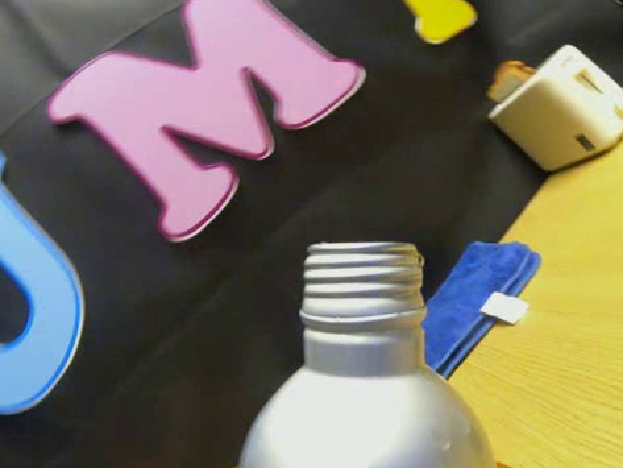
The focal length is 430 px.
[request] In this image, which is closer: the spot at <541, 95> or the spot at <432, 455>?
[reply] Going with the spot at <432, 455>.
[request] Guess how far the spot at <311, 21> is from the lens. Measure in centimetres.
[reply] Somewhere near 53 centimeters.
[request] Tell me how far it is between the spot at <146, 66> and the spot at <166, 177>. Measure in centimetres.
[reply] About 18 centimeters, straight-line.
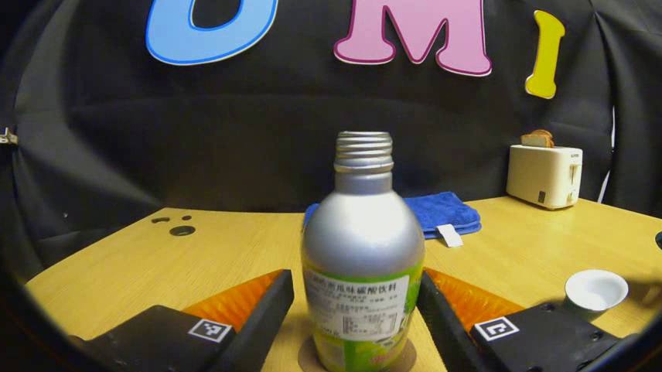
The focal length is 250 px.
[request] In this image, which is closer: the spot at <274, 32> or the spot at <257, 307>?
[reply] Going with the spot at <257, 307>.
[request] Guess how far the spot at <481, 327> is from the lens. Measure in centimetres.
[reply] Somewhere near 7 centimeters.
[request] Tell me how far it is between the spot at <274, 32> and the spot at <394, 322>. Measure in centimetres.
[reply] About 47 centimeters, straight-line.
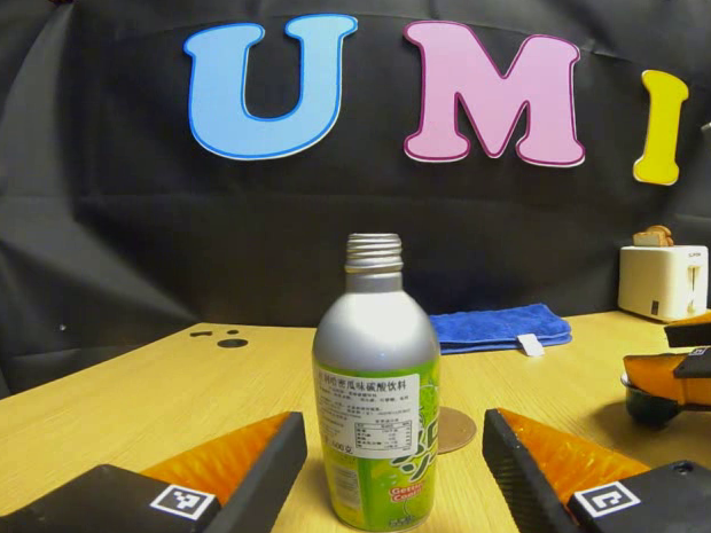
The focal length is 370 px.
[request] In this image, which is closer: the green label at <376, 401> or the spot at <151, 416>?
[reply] Going with the green label at <376, 401>.
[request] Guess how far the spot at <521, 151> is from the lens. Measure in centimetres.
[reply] Somewhere near 55 centimeters.
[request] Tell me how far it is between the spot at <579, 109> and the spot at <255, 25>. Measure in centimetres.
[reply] About 64 centimeters, straight-line.
